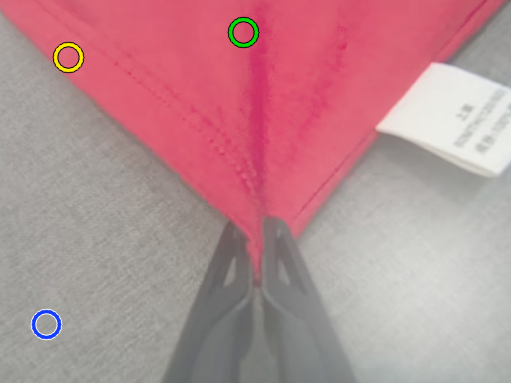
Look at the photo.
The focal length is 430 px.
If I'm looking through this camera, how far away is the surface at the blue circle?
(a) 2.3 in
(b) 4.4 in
(b) 4.4 in
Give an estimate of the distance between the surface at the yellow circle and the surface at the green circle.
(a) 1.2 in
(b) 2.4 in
(b) 2.4 in
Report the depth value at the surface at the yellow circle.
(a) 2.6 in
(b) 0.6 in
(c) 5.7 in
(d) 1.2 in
(c) 5.7 in
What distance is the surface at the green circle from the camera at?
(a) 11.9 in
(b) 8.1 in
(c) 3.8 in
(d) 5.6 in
(d) 5.6 in
